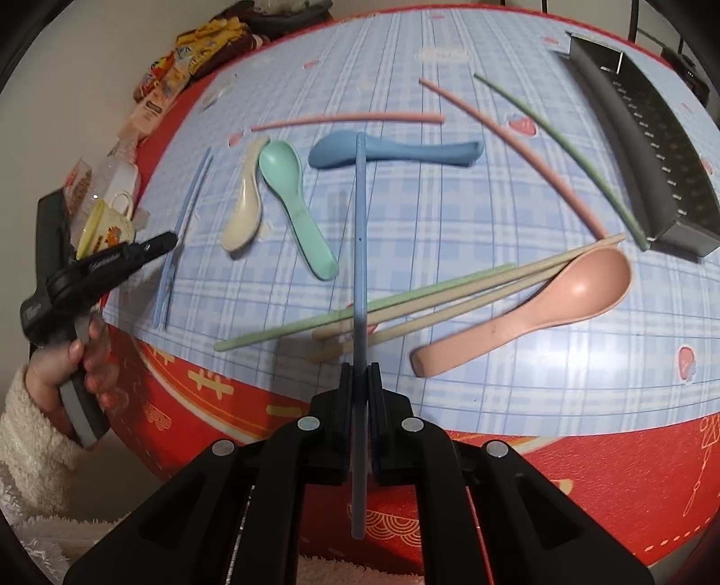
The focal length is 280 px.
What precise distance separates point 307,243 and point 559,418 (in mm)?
196

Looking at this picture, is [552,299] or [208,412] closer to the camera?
[552,299]

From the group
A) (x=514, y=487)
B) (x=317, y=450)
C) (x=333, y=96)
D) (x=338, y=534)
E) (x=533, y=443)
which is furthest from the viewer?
(x=333, y=96)

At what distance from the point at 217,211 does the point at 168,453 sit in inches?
10.41

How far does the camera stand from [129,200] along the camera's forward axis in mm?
305

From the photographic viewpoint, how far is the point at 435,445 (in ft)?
0.22

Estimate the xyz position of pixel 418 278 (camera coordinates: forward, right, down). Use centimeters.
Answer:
(16.8, 3.8, -1.3)

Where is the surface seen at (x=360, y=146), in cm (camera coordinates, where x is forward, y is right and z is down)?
(15.6, 0.1, -9.7)

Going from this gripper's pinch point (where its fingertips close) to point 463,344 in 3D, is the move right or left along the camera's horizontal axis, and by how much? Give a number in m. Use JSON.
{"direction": "right", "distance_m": 0.053}

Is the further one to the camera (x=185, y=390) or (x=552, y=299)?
(x=185, y=390)

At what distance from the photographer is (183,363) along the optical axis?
0.729ft

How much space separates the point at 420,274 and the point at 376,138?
0.380 ft

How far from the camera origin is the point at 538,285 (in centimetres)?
14.1

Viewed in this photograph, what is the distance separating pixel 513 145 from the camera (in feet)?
0.54

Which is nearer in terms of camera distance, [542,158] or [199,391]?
[542,158]

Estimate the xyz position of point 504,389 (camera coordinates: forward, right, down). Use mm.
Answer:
(135, 83, 51)

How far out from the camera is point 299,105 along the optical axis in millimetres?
260

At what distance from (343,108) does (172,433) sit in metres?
0.37

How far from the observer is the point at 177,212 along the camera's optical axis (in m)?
0.29

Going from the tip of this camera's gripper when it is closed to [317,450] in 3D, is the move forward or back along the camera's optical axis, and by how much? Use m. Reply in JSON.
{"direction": "back", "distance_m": 0.059}

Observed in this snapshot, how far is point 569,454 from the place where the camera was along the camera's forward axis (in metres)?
0.11

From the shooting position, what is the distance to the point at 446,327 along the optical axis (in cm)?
15.5

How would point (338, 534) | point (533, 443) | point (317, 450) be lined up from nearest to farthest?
1. point (317, 450)
2. point (533, 443)
3. point (338, 534)

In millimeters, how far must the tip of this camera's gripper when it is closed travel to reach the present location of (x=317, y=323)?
63

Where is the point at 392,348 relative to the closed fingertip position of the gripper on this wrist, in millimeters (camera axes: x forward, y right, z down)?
(34, 19, -7)

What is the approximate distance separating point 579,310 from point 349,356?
14.2 cm

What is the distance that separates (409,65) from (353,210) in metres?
0.21
